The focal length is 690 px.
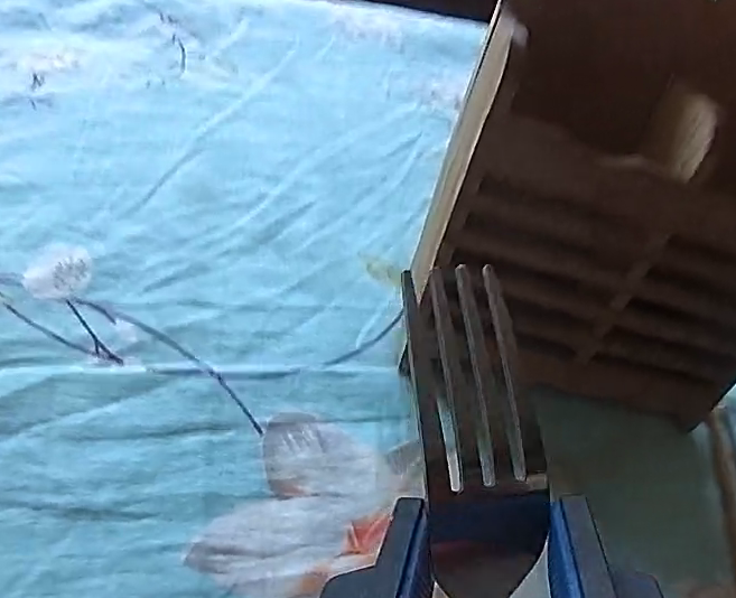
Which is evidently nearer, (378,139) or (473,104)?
(473,104)

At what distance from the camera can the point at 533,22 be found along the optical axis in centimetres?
22.8

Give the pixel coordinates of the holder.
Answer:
(631,234)

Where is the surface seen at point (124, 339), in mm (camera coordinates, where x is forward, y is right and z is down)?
(255, -94, 14)

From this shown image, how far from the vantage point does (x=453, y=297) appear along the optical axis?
0.520 feet

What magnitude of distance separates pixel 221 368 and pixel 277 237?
0.268 feet

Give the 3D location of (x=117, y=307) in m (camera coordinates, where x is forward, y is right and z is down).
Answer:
(0.265, -0.101, 0.002)

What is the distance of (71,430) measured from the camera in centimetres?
22.2

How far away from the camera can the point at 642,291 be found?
0.236m

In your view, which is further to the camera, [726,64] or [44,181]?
[44,181]

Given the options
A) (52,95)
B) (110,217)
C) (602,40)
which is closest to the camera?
(602,40)

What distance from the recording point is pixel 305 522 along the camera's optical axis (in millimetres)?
219

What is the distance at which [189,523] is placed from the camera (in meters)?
0.209

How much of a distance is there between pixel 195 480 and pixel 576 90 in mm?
192

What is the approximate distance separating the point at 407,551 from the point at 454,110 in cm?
38.0

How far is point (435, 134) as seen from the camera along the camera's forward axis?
41.6cm

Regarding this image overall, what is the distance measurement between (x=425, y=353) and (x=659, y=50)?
6.53 inches

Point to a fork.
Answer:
[476,391]

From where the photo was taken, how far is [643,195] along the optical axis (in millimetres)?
209
